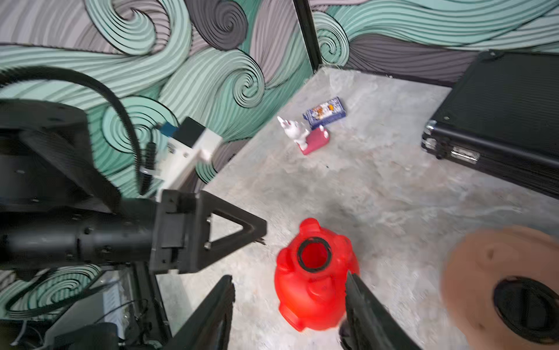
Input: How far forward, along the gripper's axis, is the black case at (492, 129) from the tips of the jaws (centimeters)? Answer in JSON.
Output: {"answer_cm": 21.6}
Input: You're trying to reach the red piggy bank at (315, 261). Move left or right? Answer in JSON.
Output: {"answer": "right"}
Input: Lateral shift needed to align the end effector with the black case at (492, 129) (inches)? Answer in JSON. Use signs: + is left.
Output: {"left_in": -11.6}
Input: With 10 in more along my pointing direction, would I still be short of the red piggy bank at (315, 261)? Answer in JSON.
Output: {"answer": false}
